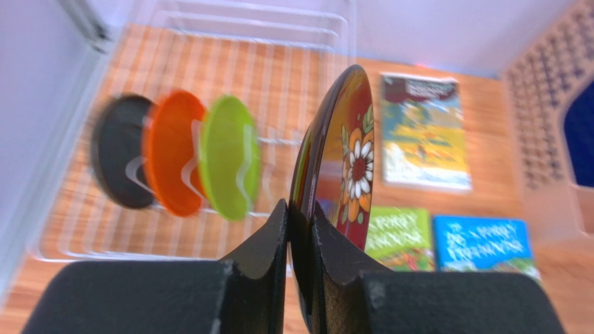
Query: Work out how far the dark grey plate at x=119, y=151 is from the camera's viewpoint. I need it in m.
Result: Roughly 0.343m.
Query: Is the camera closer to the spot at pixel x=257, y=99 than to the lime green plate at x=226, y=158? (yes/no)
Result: no
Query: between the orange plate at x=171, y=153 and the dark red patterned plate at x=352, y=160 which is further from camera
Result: The orange plate lies farther out.
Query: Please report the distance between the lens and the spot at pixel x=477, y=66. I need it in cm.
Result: Looks like 54.5cm.
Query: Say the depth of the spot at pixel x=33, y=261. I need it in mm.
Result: That's 372mm.
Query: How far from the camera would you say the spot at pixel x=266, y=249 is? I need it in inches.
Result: 3.4in.
